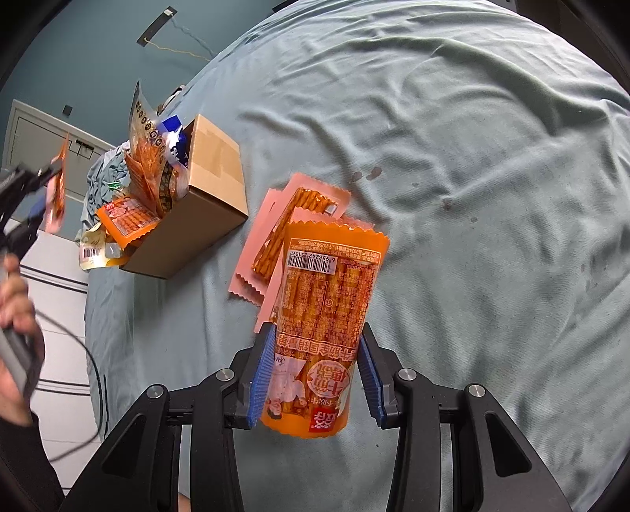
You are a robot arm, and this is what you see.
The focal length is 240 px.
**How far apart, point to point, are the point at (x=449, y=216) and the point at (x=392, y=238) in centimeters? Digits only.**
4.5

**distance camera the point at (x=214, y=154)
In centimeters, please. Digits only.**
22.0

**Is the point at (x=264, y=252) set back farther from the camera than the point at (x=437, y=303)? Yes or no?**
Yes

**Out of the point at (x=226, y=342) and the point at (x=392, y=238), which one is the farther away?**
point at (x=226, y=342)

